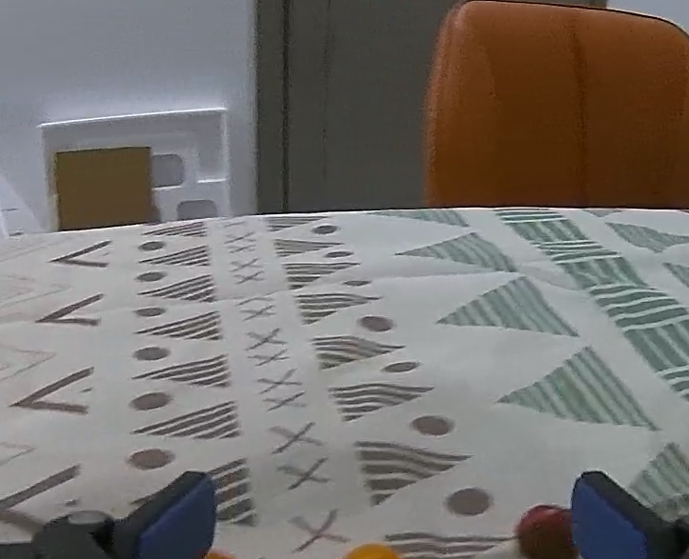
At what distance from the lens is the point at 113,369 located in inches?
13.66

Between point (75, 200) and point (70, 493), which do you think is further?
point (75, 200)

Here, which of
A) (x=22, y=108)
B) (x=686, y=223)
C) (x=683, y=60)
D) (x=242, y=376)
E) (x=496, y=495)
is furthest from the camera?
(x=22, y=108)

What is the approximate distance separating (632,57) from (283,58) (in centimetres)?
97.8

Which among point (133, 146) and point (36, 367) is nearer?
point (36, 367)

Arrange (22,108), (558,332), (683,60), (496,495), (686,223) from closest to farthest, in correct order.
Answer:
(496,495), (558,332), (686,223), (683,60), (22,108)

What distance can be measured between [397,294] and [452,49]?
413 mm

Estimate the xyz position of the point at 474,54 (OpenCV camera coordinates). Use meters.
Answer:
(0.137, -0.245, 0.733)

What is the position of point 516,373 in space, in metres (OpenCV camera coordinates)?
(0.086, 0.047, 0.348)

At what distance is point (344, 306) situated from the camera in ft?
1.330

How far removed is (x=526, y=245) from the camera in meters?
0.486

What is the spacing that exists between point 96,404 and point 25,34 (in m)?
1.472

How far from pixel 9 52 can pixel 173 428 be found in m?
1.519

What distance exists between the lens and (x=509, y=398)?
33.0 centimetres

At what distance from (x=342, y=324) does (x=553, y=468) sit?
0.147 metres

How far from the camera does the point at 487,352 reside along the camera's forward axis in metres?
0.365

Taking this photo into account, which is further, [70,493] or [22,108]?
[22,108]

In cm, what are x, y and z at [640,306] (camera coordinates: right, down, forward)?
(18.3, 1.5, 41.3)

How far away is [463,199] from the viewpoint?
2.333 feet

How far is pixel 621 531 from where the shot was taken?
11.1 cm

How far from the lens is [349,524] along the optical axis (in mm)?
261

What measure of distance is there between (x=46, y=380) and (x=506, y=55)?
61.3cm

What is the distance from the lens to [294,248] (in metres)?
0.484
